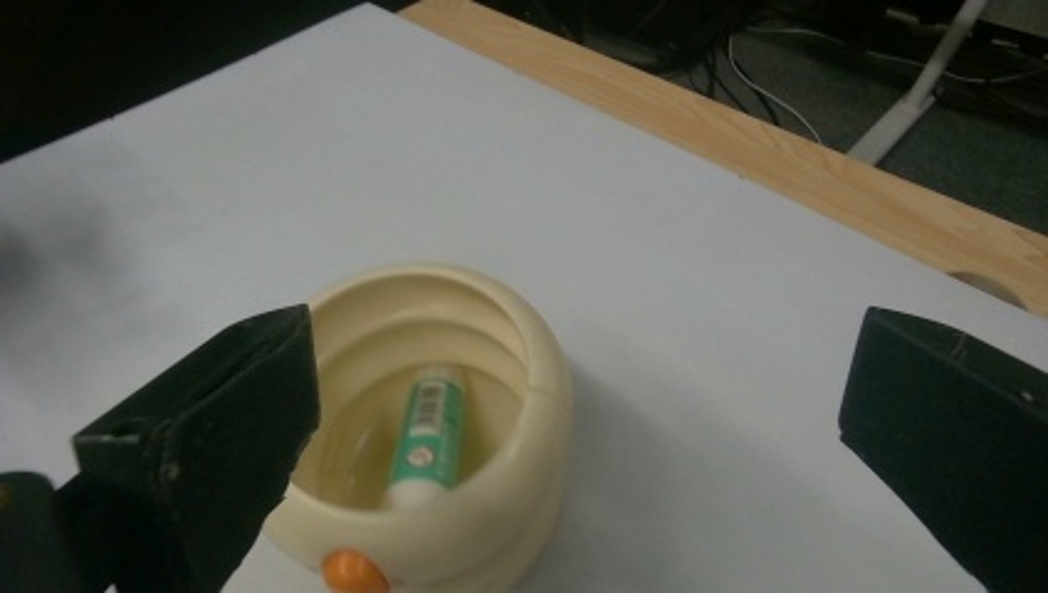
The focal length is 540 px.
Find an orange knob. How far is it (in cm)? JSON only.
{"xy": [349, 569], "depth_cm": 13.1}
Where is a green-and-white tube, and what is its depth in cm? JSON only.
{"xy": [426, 436], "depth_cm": 20.2}
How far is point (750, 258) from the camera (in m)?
0.311
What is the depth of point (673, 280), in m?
0.302
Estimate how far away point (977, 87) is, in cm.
142.4
